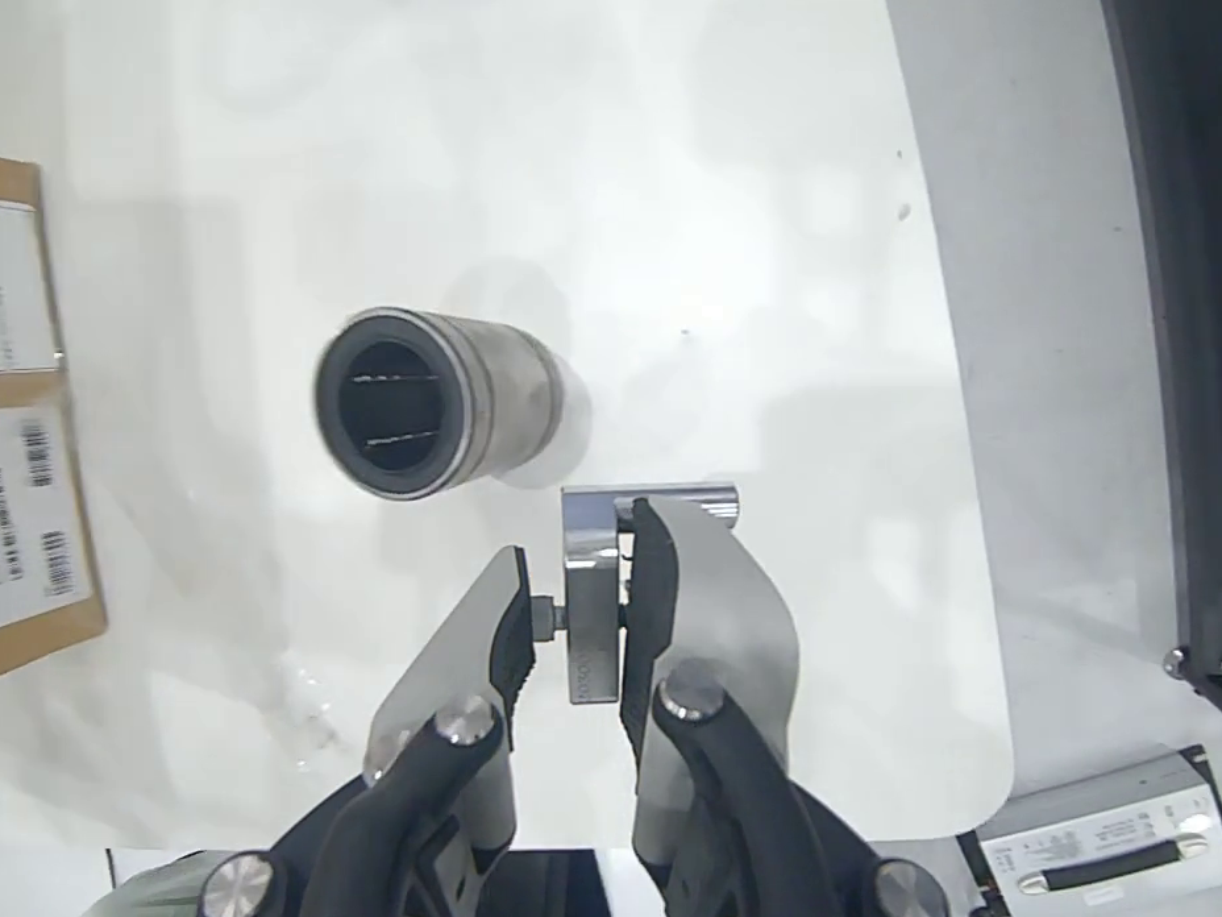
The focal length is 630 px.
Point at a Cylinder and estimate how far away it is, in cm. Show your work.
Location: (468, 374)
Opposite edges: (423, 497), (450, 317)
Apparent span = √((450 − 423)² + (497 − 317)²) = 182 px
Actual span ≈ 4.9 cm
Distance from the camera = focal length × actual span ÷ apparent span = 630 × 4.9 ÷ 182 = 17.0 cm
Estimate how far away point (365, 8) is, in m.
0.208
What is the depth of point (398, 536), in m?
0.261
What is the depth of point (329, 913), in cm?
6.2
